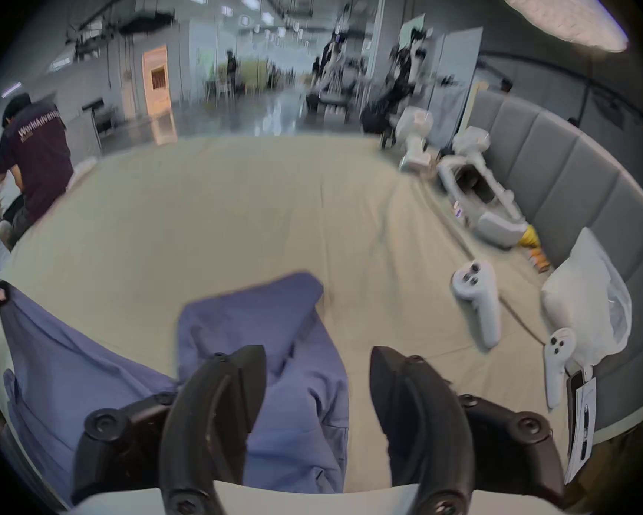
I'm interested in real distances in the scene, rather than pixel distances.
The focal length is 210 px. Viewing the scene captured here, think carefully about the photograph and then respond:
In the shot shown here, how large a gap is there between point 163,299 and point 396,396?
0.272 metres

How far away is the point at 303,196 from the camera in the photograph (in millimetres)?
386

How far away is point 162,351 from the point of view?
0.175 meters

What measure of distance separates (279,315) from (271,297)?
26mm

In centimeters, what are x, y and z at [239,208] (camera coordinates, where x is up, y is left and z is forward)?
(8.5, 14.3, 34.5)

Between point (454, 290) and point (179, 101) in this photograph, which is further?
point (179, 101)

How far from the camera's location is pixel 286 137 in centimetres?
63.5

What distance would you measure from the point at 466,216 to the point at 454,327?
282 millimetres

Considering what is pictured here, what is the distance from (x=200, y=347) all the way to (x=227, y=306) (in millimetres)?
57

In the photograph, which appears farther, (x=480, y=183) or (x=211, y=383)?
(x=480, y=183)

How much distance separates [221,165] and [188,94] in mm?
6450

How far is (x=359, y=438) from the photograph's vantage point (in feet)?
0.486

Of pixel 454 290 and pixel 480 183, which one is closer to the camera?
pixel 454 290

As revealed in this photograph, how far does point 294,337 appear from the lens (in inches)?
8.03

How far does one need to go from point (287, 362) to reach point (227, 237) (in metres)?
0.202

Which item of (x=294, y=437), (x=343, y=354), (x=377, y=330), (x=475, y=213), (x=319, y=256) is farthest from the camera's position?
(x=475, y=213)

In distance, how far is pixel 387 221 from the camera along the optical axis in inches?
14.13

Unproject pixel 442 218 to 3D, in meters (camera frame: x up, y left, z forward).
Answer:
(0.082, -0.253, 0.391)

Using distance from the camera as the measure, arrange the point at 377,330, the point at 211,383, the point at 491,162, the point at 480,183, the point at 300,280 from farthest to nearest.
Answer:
the point at 491,162 → the point at 480,183 → the point at 300,280 → the point at 377,330 → the point at 211,383

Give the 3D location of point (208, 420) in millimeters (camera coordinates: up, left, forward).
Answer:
(-50, 35, 46)

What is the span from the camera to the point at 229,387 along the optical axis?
0.211 feet

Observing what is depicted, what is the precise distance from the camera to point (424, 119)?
47.6cm

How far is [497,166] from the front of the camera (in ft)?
1.657
